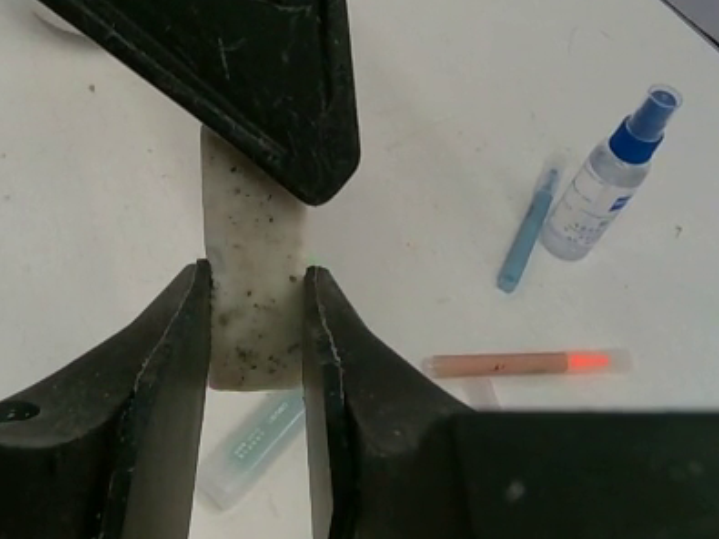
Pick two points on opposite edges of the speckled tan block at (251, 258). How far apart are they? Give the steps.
Real span: about 1.8 cm
Opposite edges: (210, 260), (305, 257)
Apparent span = sqrt((305 - 210)^2 + (260 - 257)^2) = 95 px
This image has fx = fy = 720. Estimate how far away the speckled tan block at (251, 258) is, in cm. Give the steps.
Distance = focal length * real span / apparent span = 720 * 1.8 / 95 = 13.6 cm
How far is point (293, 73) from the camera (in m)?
0.118
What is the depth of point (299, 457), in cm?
35.9
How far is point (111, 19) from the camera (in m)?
0.110
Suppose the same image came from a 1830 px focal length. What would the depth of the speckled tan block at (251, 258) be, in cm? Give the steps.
Distance = focal length * real span / apparent span = 1830 * 1.8 / 95 = 34.7 cm
